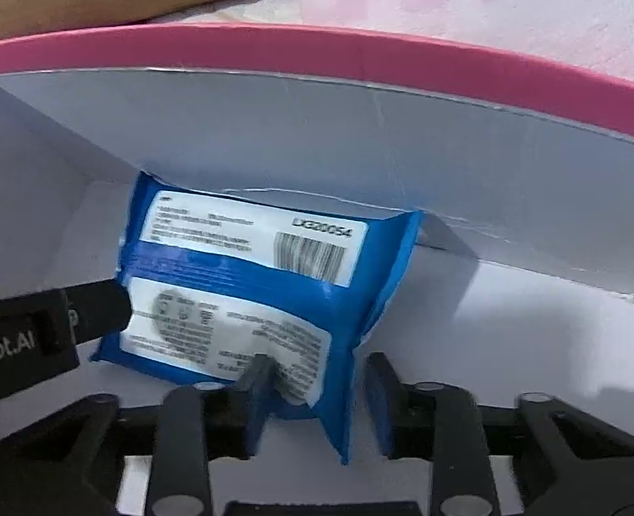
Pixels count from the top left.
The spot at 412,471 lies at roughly 15.3 cm from the camera.
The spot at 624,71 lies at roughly 10.2 cm from the camera.
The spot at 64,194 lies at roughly 20.2 cm from the camera.
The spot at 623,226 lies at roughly 11.9 cm from the camera.
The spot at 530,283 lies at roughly 16.6 cm from the camera.
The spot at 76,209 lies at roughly 21.2 cm from the camera.
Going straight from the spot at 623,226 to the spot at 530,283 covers 5.1 cm.
